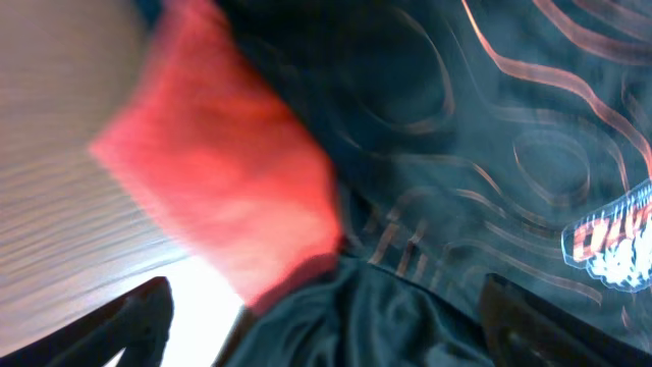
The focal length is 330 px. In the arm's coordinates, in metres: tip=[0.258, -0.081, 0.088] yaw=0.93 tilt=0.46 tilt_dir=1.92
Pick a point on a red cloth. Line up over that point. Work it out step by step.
Red cloth: at (223, 194)
Going straight down, the gripper lands at: (283, 242)
Gap right in the picture ≈ -0.030 m
Gap up in the picture ≈ 0.025 m
Picture right, in the arm's axes = (cos(yaw), sin(yaw)) = (cos(0.93), sin(0.93)) = (0.598, 0.802)
Picture up, in the arm's axes = (-sin(yaw), cos(yaw)) = (-0.802, 0.598)
Move = gap right × picture right + gap up × picture up = -0.030 × (0.598, 0.802) + 0.025 × (-0.802, 0.598) = (-0.038, -0.009) m
Goal = tip + move = (0.258, -0.081) + (-0.038, -0.009) = (0.220, -0.090) m
Length of the move = √((-0.038)² + (-0.009)²) = 0.039 m
Lined up before moving (within 0.02 m)? 0.039 ≥ 0.02, so no
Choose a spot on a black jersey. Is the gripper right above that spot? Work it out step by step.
Black jersey: at (490, 153)
Going straight down, the gripper lands at: (283, 242)
Gap right in the picture ≈ 0.124 m
Gap up in the picture ≈ 0.048 m
Picture right, in the arm's axes = (cos(yaw), sin(yaw)) = (cos(0.93), sin(0.93)) = (0.598, 0.802)
Picture up, in the arm's axes = (-sin(yaw), cos(yaw)) = (-0.802, 0.598)
Move = gap right × picture right + gap up × picture up = 0.124 × (0.598, 0.802) + 0.048 × (-0.802, 0.598) = (0.036, 0.128) m
Goal = tip + move = (0.258, -0.081) + (0.036, 0.128) = (0.294, 0.047) m
Length of the move = √(0.036² + 0.128²) = 0.133 m
Lined up (within 0.02 m)? 0.133 ≥ 0.02, so no
